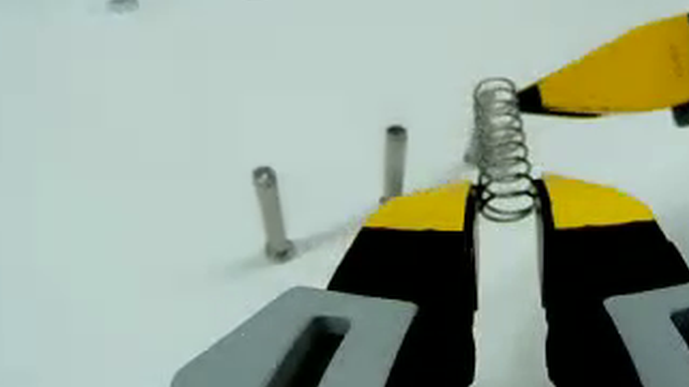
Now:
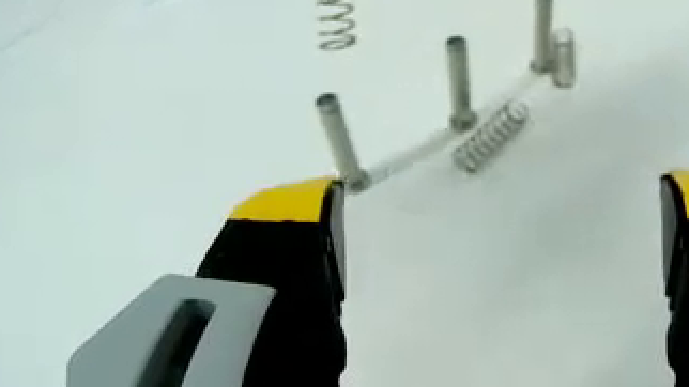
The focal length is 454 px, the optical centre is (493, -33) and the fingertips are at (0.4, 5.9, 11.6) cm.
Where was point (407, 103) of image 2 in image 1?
[337, 181]
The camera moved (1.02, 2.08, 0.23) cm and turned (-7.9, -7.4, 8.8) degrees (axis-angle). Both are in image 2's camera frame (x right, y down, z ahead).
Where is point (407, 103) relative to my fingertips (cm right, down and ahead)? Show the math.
Match in image 1: (337, 181)
Lens distortion: too large to triangulate
Depth ≈ 27.6 cm
Right of the camera ≈ -5.5 cm
Down from the camera ≈ 8.6 cm
Offset = (right, down, depth) - fingertips = (-5.5, 8.6, 27.6) - (0.4, 5.9, 11.6) = (-5.9, 2.7, 16.0) cm
Is that point where the fingertips would close? no
